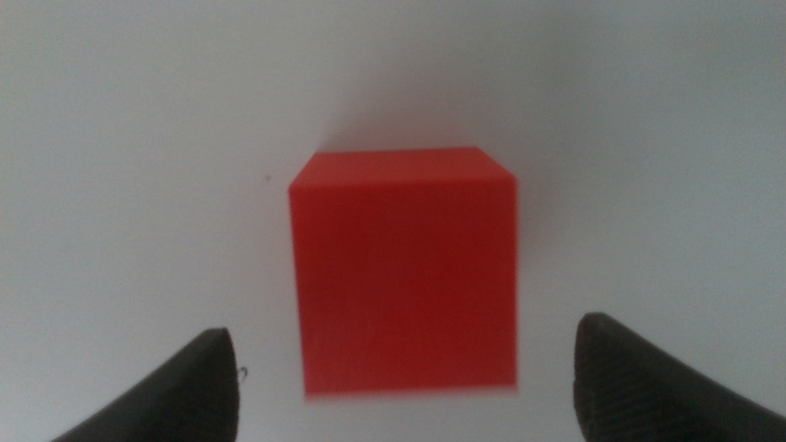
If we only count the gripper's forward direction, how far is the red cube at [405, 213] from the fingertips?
~1.3 cm

